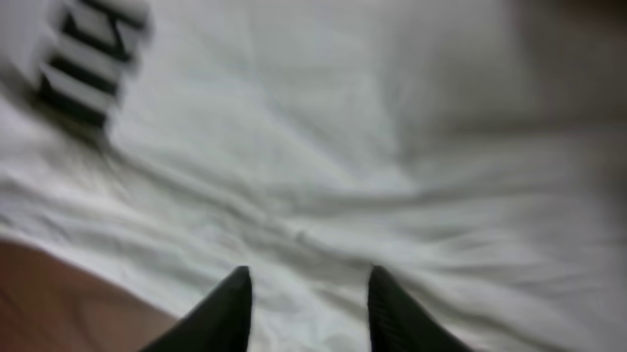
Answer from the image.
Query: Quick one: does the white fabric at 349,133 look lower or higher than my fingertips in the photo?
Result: higher
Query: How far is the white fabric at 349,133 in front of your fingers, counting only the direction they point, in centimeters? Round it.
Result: 15 cm
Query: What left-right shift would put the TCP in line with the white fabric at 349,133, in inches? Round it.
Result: 1 in to the right
